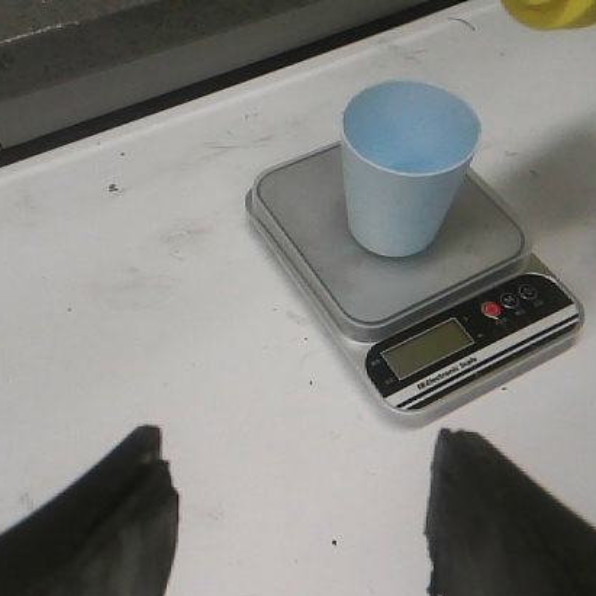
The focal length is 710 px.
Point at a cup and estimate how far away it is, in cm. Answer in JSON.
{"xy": [411, 134], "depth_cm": 42.0}
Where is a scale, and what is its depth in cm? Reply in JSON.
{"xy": [440, 325], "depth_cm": 42.8}
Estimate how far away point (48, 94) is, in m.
0.508
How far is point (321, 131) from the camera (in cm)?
56.1
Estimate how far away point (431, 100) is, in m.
0.406
